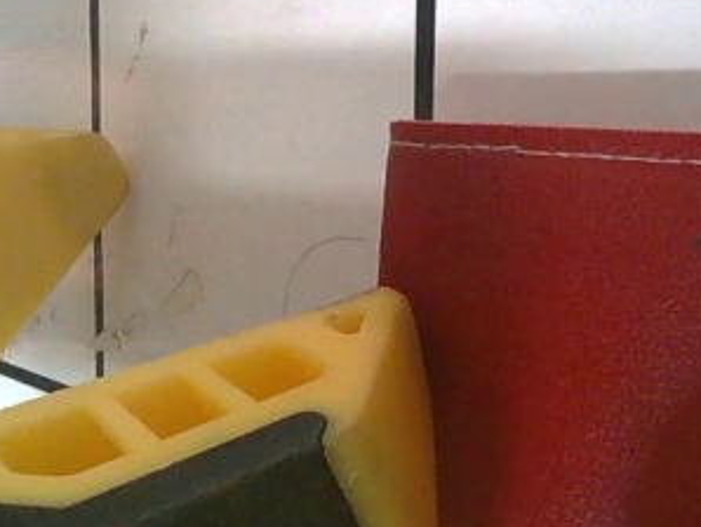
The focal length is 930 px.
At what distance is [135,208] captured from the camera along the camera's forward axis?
0.666ft

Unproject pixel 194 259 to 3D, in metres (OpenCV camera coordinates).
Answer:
(-0.030, -0.001, 0.188)

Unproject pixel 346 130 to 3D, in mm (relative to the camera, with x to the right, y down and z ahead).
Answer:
(0, -21, 152)

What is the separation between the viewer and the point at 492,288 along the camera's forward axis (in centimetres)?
11.1

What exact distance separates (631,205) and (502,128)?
21mm

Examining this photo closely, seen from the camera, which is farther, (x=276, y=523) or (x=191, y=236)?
(x=191, y=236)

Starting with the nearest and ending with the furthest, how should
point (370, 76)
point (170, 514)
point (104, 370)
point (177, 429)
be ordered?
1. point (170, 514)
2. point (177, 429)
3. point (370, 76)
4. point (104, 370)

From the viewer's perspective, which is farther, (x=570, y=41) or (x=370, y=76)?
(x=370, y=76)

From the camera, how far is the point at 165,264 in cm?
19.5

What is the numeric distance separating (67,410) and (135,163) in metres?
0.114

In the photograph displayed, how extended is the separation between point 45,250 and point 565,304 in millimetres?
127

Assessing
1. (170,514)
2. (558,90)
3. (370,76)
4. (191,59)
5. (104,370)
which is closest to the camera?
(170,514)

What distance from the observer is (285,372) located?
0.354 ft

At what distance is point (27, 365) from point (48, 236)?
0.065 m

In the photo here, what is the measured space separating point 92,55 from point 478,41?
0.112 m

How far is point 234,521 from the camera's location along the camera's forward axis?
0.083 metres

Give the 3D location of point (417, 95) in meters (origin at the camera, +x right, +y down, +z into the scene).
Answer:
(0.010, -0.025, 0.140)

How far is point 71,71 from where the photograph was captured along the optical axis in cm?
22.0

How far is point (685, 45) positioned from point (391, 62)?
1.95 inches

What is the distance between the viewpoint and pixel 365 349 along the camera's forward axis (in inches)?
4.20

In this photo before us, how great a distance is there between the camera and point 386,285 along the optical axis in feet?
0.417

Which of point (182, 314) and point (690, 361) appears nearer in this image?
point (690, 361)

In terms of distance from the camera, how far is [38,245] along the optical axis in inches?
7.66
